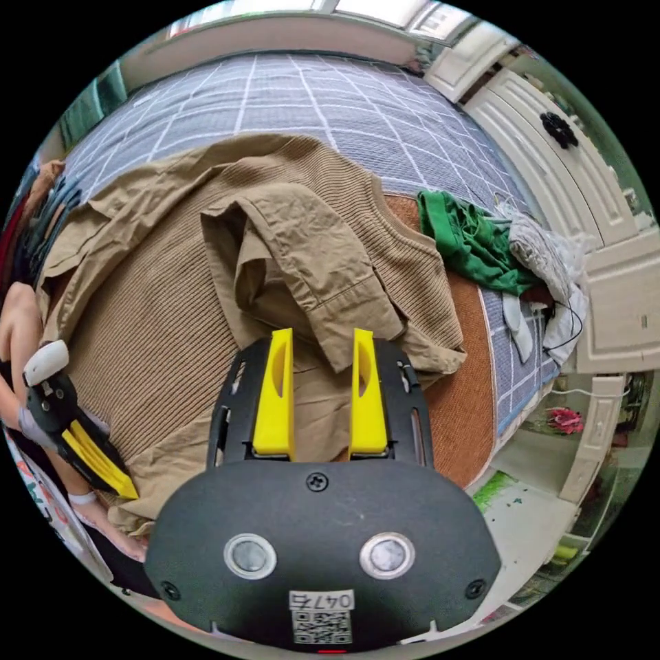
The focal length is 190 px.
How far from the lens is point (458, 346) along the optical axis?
322mm

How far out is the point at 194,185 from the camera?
19.8cm

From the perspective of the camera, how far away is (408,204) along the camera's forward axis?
346mm

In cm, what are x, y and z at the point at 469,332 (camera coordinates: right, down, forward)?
(30.4, -1.0, 36.5)

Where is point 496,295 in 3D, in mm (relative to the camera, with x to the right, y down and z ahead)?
(455, -115, 411)

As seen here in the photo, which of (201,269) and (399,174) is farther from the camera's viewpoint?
(399,174)

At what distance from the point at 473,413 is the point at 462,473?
164 mm

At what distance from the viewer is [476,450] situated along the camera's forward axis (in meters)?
0.358

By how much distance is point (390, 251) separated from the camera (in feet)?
1.014

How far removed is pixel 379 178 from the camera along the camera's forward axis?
0.302 meters

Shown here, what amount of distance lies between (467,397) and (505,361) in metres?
0.201

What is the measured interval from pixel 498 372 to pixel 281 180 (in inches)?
25.51

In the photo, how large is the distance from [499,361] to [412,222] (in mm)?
414

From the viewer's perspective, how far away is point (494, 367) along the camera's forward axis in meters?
0.386

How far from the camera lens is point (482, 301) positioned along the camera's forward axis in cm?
38.8

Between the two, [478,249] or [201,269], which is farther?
[478,249]

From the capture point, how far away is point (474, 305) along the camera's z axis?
14.88 inches

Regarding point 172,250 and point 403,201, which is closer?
point 172,250

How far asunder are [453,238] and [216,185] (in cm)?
44.5

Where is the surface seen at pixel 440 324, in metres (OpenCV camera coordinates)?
(0.199, -0.022, 0.322)

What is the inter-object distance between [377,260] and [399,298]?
0.074 m
